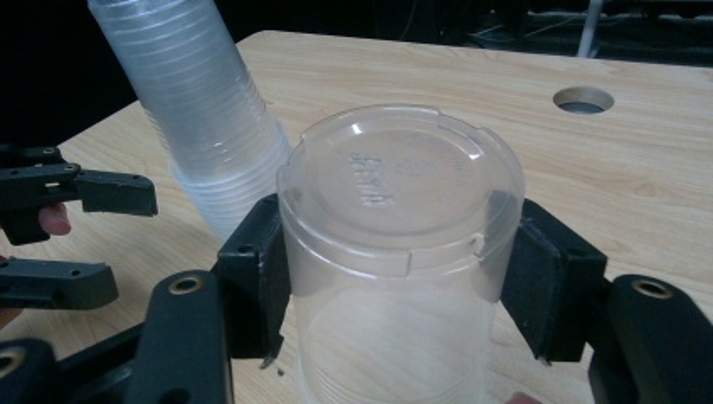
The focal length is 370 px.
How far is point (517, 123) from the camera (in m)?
0.332
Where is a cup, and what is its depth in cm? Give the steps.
Pixel: (402, 182)
Opposite edges: (288, 254), (508, 254)
Apparent span = 508 - 288 = 220 px
Actual span ≈ 4.8 cm
Depth = focal length × actual span / apparent span = 370 × 4.8 / 220 = 8.1 cm
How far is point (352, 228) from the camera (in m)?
0.073
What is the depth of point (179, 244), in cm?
30.1
